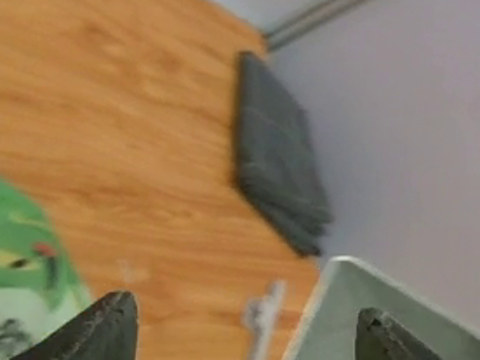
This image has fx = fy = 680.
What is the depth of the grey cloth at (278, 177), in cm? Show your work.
Actual size: about 28.1 cm
Endpoints: (246, 53), (298, 250)
Apparent size = sqrt((298 - 246)^2 + (250 - 53)^2) = 204 px
Depth = focal length * actual size / apparent size = 680 * 28.1 / 204 = 93.7 cm
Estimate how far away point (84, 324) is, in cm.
12.4
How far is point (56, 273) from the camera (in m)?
0.39
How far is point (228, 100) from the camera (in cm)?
88.8
